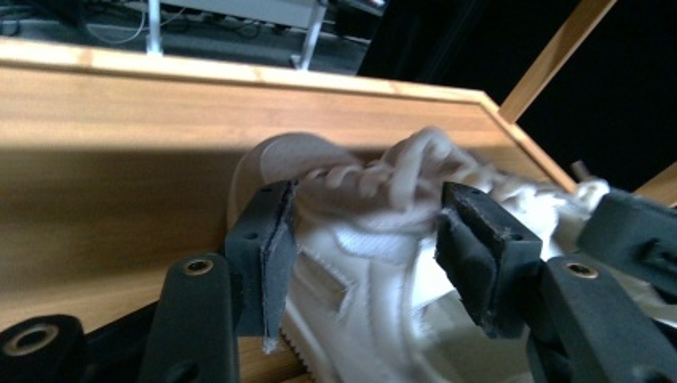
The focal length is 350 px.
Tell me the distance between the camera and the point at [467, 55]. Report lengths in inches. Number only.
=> 55.0
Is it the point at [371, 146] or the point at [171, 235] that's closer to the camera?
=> point at [171, 235]
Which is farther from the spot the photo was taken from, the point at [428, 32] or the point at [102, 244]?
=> point at [428, 32]
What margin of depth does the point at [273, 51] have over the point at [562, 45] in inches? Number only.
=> 67.7
